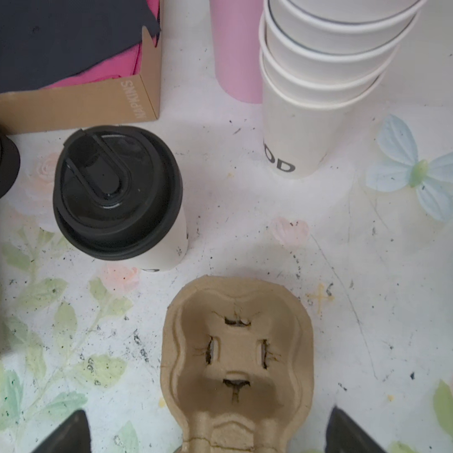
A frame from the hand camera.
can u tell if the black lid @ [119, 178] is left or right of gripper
Hmm, left.
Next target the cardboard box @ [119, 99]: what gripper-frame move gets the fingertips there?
0.097 m left, 0.099 m up and 0.276 m forward to reach the cardboard box @ [119, 99].
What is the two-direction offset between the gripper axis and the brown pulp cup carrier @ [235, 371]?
The alignment correction needed for the brown pulp cup carrier @ [235, 371] in gripper coordinates is 0.022 m right and 0.091 m down.
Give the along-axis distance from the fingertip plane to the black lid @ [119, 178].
Estimated 0.115 m.
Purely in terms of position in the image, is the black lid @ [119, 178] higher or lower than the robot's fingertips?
In the image, the black lid @ [119, 178] appears higher than the robot's fingertips.
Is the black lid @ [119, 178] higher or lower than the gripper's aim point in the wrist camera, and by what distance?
Around 0.053 m up, I think.
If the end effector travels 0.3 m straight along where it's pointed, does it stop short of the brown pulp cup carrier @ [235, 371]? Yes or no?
No
